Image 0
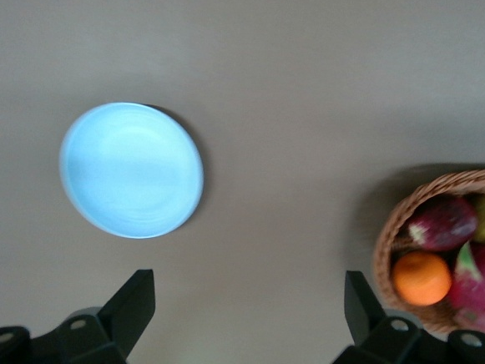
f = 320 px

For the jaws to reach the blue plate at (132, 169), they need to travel 8 in to the left, 1 in up and 12 in forward.
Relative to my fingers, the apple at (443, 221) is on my right.
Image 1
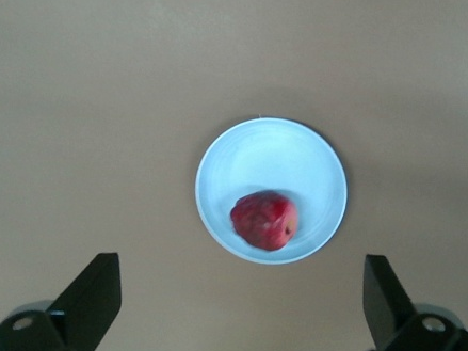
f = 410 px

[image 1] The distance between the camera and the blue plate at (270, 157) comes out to 22 in.
